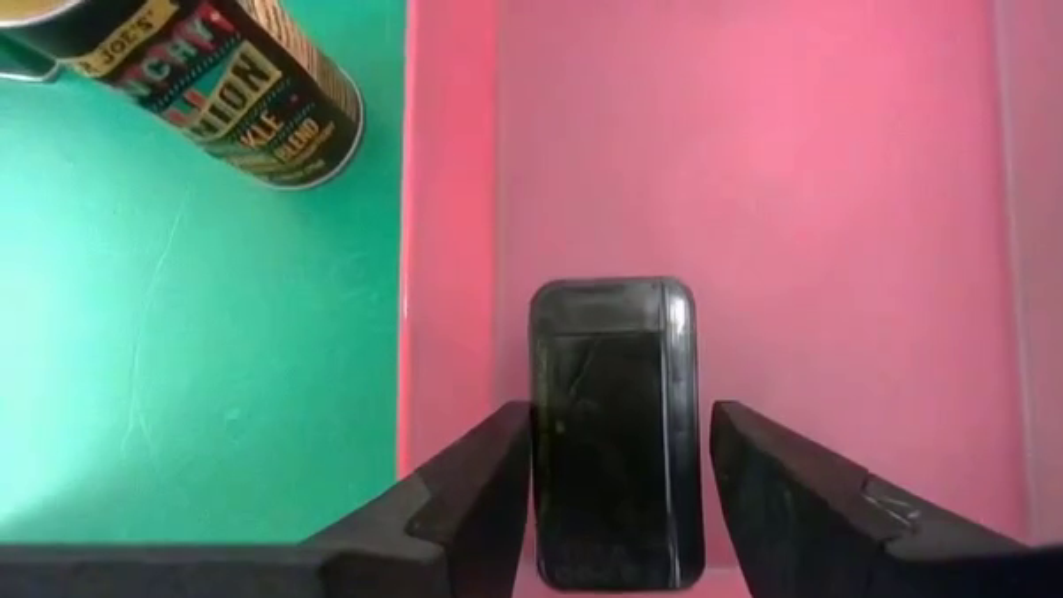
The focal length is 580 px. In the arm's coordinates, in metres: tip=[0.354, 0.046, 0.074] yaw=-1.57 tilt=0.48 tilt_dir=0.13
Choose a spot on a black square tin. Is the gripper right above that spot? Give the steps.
Black square tin: at (612, 434)
Going straight down, the gripper lands at: (624, 423)
Error right in the picture: about -0.002 m
Error up in the picture: about -0.001 m
Picture right, in the arm's axes = (cos(yaw), sin(yaw)) = (cos(-1.57), sin(-1.57)) = (0.001, -1.000)
Picture up, in the arm's axes = (-sin(yaw), cos(yaw)) = (1.000, 0.001)
Move = error right * picture right + error up * picture up = -0.002 * (0.001, -1.000) + (-0.001) * (1.000, 0.001) = (-0.001, 0.002) m
Goal = tip + move = (0.354, 0.046) + (-0.001, 0.002) = (0.353, 0.048) m
Length of the move = sqrt((-0.001)^2 + 0.002^2) = 0.002 m
Lined up (within 0.02 m)? 0.002 < 0.02, so yes
